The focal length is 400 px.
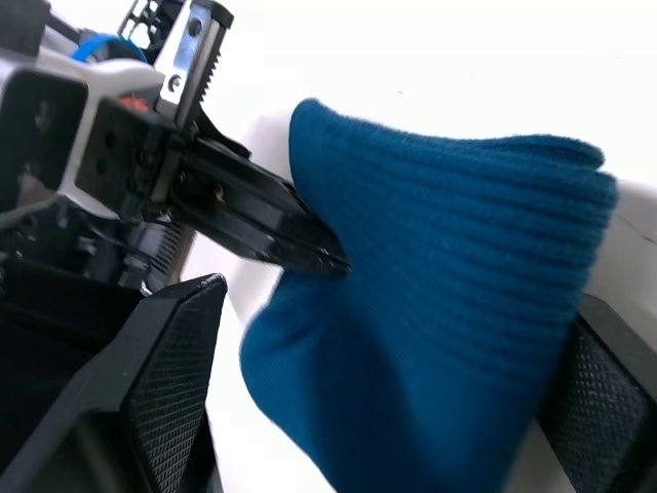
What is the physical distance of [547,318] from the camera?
69 mm

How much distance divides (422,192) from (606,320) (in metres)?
0.039

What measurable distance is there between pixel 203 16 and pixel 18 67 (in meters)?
0.059

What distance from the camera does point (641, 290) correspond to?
0.256 ft

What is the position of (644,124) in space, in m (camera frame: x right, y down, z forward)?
(0.072, -0.028, 0.090)

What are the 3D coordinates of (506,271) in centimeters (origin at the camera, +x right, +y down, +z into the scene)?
(3.0, 0.4, 6.6)

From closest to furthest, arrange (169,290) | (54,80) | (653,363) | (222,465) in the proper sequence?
(653,363) → (169,290) → (54,80) → (222,465)

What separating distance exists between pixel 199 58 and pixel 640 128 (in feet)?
0.431

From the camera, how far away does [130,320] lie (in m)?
0.071

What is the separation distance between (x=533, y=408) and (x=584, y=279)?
2.6 centimetres

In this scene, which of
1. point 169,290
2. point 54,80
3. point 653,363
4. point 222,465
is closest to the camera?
point 653,363

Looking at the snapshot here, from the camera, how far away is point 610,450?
63mm

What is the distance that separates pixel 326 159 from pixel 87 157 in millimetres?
80

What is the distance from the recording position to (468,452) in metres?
0.074

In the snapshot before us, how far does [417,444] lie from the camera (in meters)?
0.080

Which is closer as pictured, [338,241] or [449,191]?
[449,191]

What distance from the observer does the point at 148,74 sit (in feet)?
0.477

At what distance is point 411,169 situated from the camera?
7.9 centimetres

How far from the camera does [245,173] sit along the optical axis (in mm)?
141

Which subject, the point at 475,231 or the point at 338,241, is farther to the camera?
the point at 338,241

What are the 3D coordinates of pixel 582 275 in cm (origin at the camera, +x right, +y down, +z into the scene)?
(4.4, 0.5, 6.7)

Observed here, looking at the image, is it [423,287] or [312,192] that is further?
[312,192]
